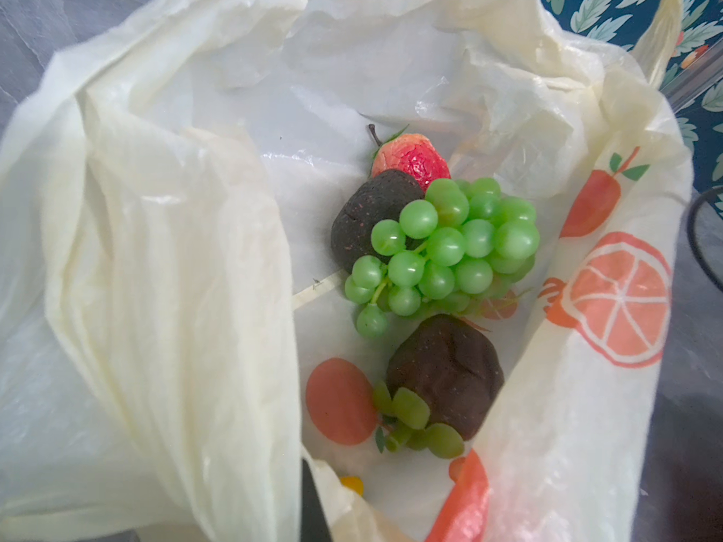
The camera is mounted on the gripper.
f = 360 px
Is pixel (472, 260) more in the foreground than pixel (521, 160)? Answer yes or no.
Yes.
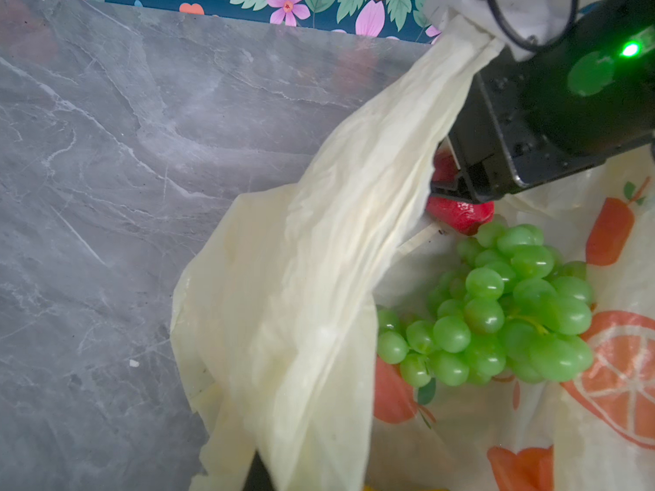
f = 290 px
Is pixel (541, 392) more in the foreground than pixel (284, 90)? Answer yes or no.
Yes.
